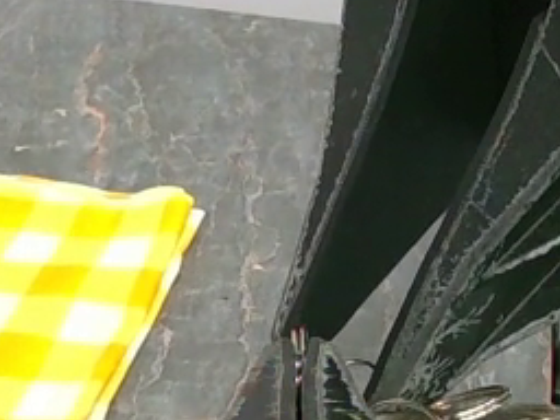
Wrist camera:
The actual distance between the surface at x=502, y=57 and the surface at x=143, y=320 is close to 259 mm.
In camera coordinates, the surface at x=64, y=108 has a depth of 579 mm.
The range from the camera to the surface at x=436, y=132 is 184 mm.
